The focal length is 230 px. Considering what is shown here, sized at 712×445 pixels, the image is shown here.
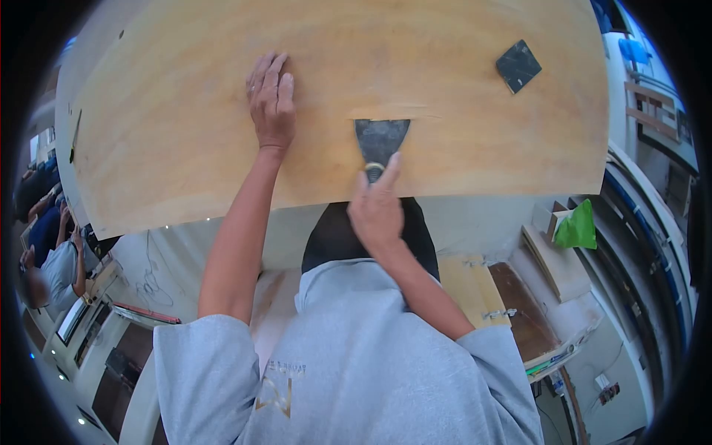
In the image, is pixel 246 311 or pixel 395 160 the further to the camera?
pixel 395 160

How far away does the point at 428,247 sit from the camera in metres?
0.638

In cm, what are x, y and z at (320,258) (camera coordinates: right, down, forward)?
(-10.0, 6.1, 56.7)

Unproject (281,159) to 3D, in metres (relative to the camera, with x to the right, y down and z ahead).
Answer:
(-0.123, -0.117, 0.328)

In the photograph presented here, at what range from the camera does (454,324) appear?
0.333 m

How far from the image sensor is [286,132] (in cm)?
30.7

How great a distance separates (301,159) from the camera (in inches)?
15.29

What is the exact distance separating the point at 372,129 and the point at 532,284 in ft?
5.114

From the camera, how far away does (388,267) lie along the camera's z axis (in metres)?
0.358

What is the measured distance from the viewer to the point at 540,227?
1.187 meters

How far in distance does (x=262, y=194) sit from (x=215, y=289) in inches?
6.06

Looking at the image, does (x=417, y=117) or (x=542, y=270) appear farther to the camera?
(x=542, y=270)

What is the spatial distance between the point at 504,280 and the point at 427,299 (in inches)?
51.86

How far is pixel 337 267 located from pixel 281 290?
104.3cm

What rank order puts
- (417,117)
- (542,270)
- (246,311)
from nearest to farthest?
(246,311)
(417,117)
(542,270)

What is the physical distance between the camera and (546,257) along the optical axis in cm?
110.2

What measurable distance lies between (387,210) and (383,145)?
0.366ft

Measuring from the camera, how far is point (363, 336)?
10.55 inches

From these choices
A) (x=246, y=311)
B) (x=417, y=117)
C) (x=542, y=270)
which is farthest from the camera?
(x=542, y=270)

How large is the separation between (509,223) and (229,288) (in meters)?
1.698

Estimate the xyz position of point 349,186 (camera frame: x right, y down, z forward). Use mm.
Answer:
(-18, -85, 403)

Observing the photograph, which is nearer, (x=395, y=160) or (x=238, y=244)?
(x=238, y=244)

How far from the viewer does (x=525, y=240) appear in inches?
51.44
